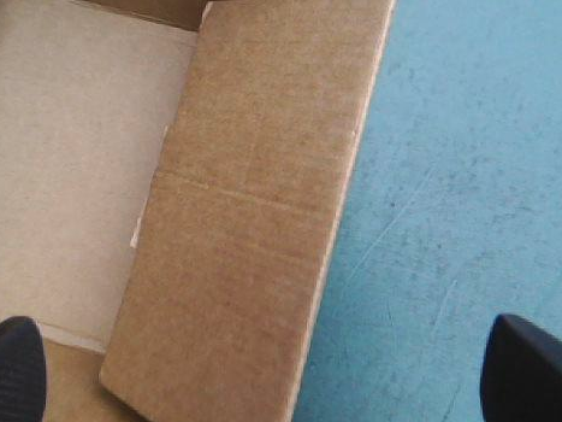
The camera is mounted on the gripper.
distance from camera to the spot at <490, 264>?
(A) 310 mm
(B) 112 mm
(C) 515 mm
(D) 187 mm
(A)
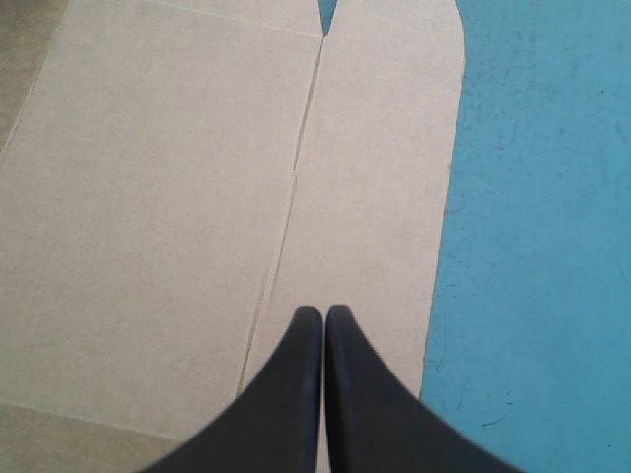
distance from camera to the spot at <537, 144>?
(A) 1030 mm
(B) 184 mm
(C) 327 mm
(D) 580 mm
(C)
